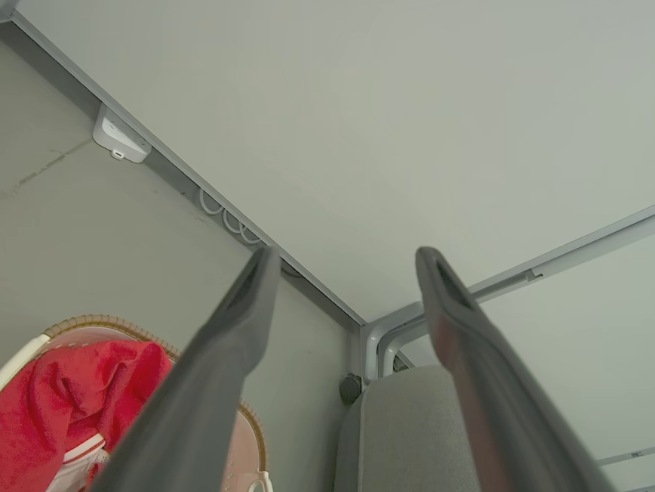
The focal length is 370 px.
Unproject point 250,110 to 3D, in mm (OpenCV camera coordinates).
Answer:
(-128, -227, 623)

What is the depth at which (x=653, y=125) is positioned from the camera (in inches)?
21.89

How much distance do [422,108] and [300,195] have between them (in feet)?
0.916

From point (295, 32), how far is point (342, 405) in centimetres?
75.6

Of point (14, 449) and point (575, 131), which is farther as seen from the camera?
point (575, 131)

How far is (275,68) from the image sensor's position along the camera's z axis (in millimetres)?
573

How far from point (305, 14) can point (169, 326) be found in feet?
1.709

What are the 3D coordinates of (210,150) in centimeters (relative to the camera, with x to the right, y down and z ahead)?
(-21.2, -17.3, 68.3)

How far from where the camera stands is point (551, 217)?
0.692 metres

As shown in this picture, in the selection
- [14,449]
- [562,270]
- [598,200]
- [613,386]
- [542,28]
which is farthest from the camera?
[613,386]

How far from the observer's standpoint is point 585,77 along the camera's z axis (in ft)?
1.718

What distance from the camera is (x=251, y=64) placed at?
573 millimetres

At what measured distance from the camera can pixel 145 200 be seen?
2.289 feet

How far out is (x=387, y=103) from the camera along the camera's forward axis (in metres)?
0.586

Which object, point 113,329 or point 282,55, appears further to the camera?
point 282,55

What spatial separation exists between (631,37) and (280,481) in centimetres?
89.4

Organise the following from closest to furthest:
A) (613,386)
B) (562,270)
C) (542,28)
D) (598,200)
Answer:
(542,28), (598,200), (562,270), (613,386)

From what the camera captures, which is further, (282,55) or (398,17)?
(282,55)

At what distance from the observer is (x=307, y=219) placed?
0.762m

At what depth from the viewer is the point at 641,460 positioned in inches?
47.51

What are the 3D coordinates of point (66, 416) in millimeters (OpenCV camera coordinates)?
(-246, 161, 365)

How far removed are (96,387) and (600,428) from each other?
151.4 centimetres

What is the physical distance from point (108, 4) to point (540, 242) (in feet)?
2.833
